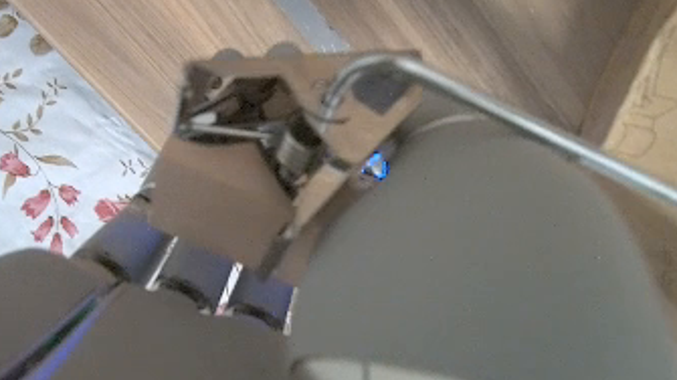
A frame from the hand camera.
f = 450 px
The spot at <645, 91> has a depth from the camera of 13.5 cm.
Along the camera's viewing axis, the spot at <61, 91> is 41.7 cm out.
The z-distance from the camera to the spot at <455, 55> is 22.2 cm.
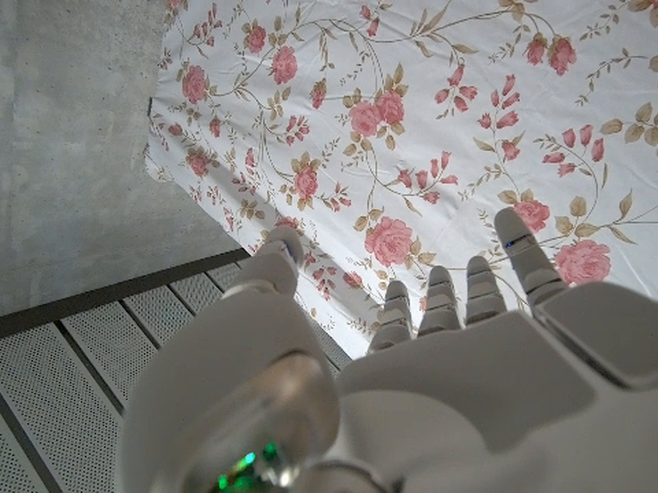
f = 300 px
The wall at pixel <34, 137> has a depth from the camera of 87.0 cm.
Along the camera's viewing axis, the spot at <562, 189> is 39.1 cm out.
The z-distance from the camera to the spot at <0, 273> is 101.1 cm.
